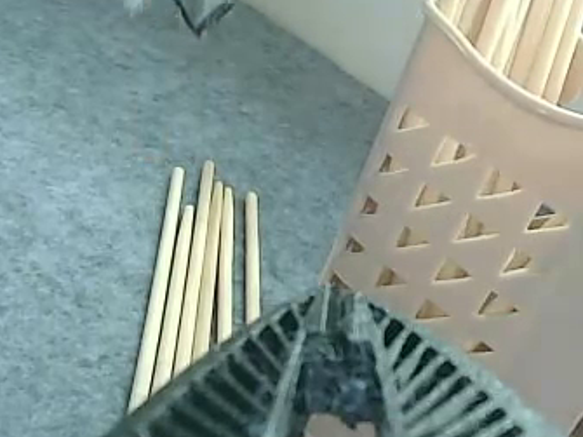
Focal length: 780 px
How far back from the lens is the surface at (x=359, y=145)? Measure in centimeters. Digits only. 46.8
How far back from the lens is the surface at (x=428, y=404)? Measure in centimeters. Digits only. 9.9
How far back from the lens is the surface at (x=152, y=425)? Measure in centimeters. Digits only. 9.6
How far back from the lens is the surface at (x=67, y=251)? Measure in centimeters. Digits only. 32.1
